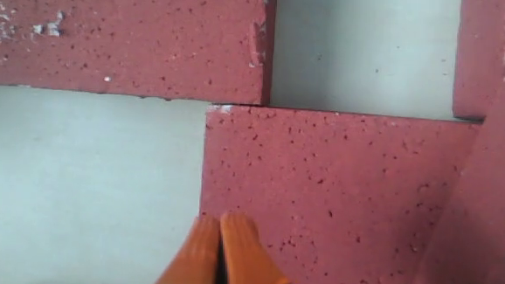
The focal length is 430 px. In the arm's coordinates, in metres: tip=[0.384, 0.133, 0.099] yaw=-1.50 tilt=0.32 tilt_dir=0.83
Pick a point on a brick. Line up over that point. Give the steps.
Brick: at (168, 19)
Where the gripper would land: (255, 186)
Error right in the image ≈ -0.042 m
Error up in the image ≈ 0.072 m
Image right, in the arm's axes = (cos(yaw), sin(yaw)) = (cos(-1.50), sin(-1.50)) = (0.071, -0.997)
Image up, in the arm's axes = (-sin(yaw), cos(yaw)) = (0.997, 0.071)
Move = error right × image right + error up × image up = -0.042 × (0.071, -0.997) + 0.072 × (0.997, 0.071) = (0.069, 0.047) m
Target = tip + move = (0.384, 0.133) + (0.069, 0.047) = (0.453, 0.180) m
Length of the move = √(0.069² + 0.047²) = 0.083 m
Lined up before moving (within 0.02 m)? 0.083 ≥ 0.02, so no
